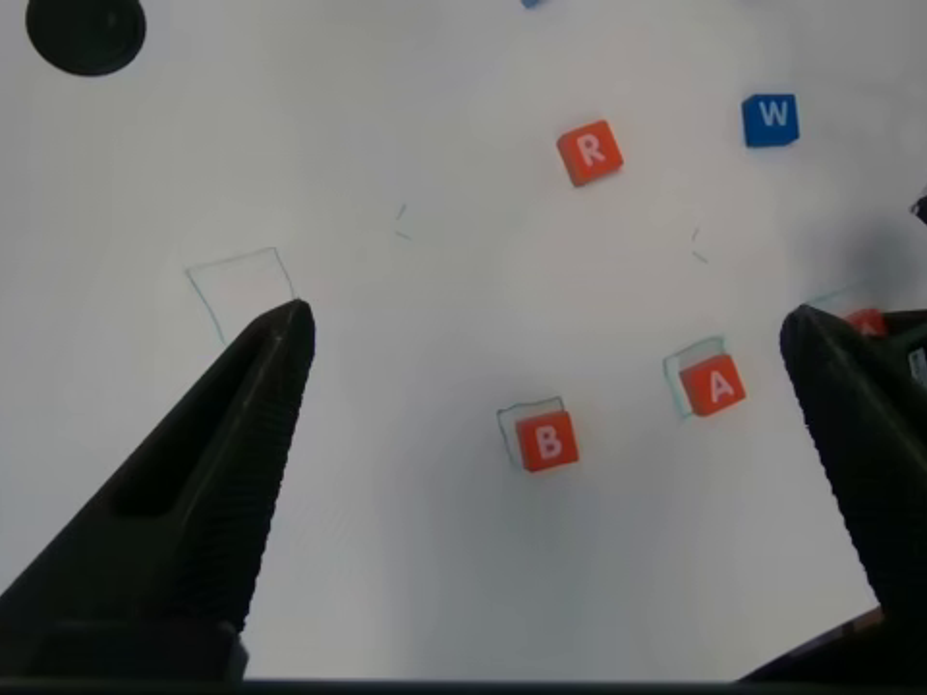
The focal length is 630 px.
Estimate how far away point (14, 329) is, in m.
0.322
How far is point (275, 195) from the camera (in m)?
0.350
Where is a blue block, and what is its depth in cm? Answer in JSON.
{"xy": [773, 118], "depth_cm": 39.5}
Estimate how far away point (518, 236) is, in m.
0.375
